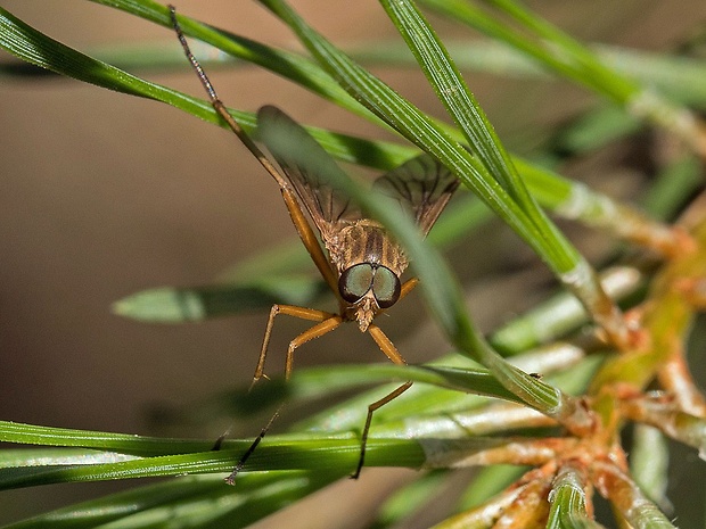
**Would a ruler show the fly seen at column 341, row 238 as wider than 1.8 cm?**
No.

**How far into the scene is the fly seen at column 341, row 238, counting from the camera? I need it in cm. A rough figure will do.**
Roughly 4 cm.

